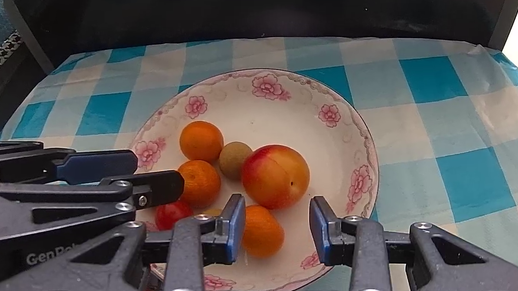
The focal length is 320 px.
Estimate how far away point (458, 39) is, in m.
0.300
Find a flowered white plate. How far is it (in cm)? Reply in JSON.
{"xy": [257, 108], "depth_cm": 26.7}
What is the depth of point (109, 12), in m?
0.324
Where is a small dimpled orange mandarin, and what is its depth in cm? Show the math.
Location: (200, 137)
Opposite edges: (179, 138), (223, 143)
Span in the image = sqrt((223 - 179)^2 + (143 - 138)^2) = 44 px
True span ≈ 3.3 cm
Depth = focal length * true span / span in the image = 320 * 3.3 / 44 = 24.0 cm
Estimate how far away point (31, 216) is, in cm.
8.2
